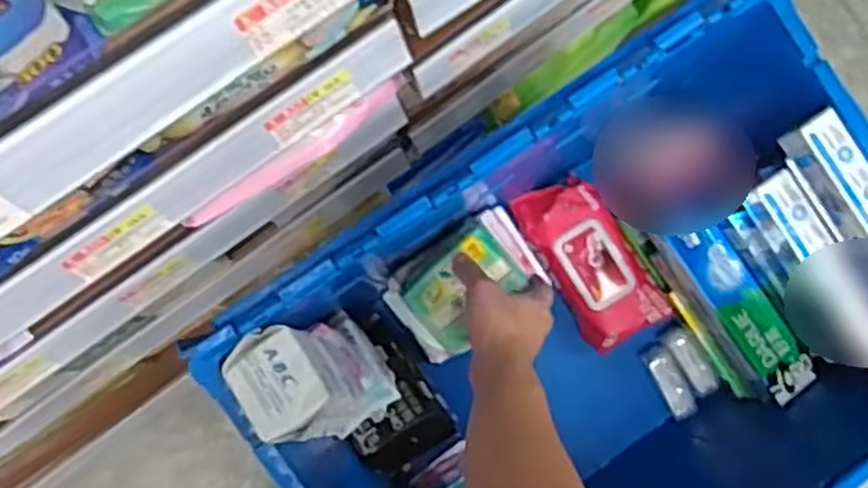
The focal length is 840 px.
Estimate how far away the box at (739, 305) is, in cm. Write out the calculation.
Opposite edges: (680, 236), (794, 399)
True size ≈ 21.7 cm
Size in the image = √((794 - 680)² + (399 - 236)²) = 199 px
Depth = focal length × true size / size in the image = 840 × 21.7 / 199 = 91.6 cm
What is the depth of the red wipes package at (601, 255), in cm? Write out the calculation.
Opposite edges: (545, 187), (633, 337)
True size ≈ 20.8 cm
Size in the image = √((633 - 545)² + (337 - 187)²) = 174 px
Depth = focal length × true size / size in the image = 840 × 20.8 / 174 = 100.4 cm
